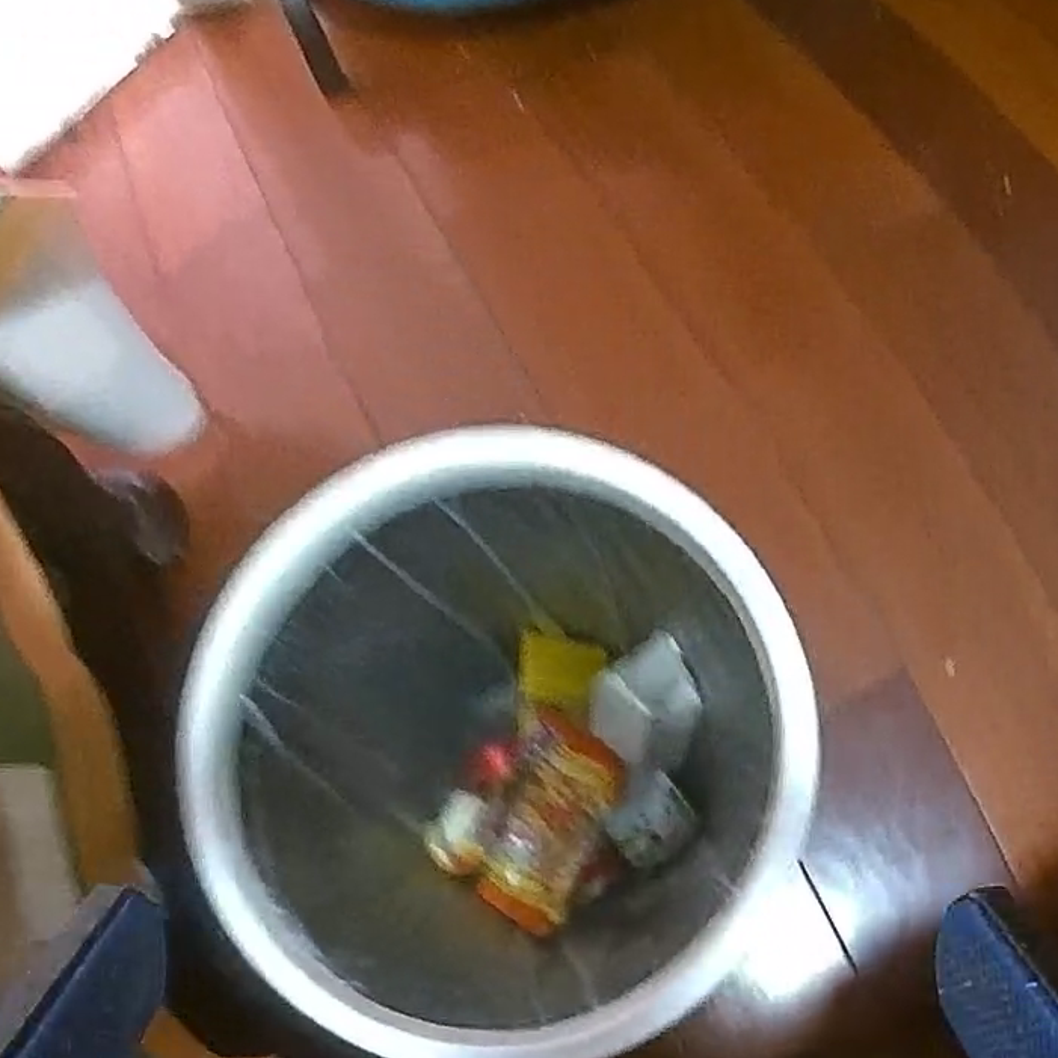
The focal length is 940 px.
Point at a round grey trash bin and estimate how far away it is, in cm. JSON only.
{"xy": [349, 669], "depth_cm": 43.7}
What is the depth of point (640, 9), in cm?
71.2
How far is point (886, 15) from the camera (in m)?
0.667
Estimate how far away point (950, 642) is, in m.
0.556
